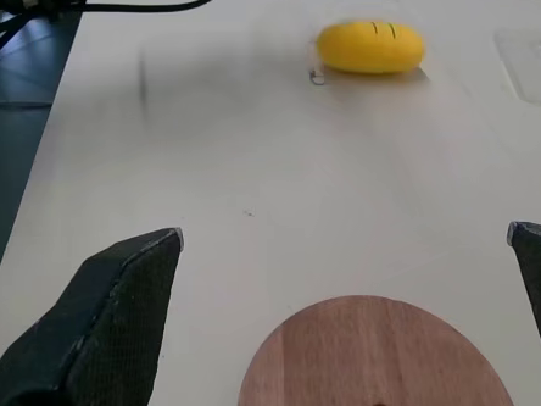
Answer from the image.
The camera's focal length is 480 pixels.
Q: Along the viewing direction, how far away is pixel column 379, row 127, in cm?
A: around 43.0 centimetres
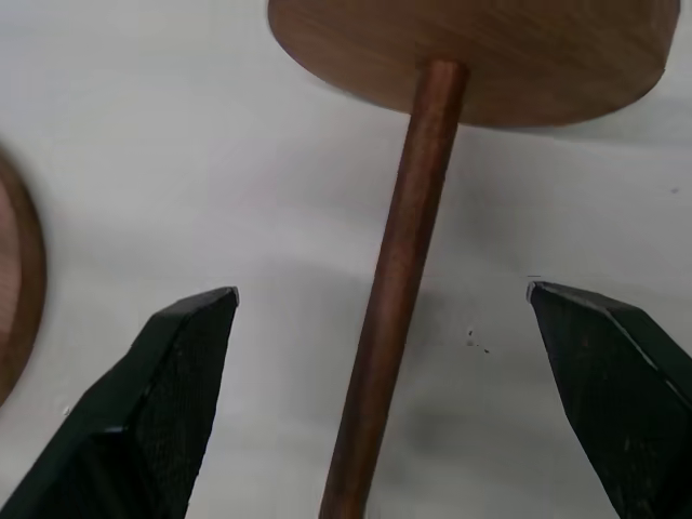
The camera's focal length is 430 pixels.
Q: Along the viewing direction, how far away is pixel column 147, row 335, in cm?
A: around 7.0 centimetres
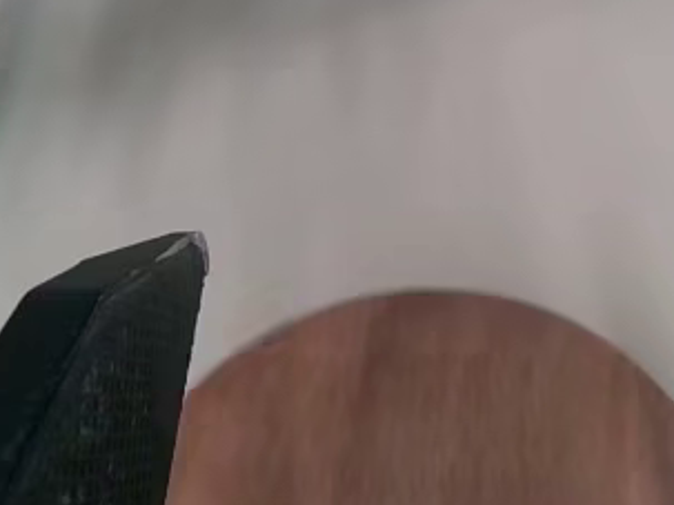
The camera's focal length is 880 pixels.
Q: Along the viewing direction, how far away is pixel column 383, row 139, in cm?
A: around 27.9 centimetres
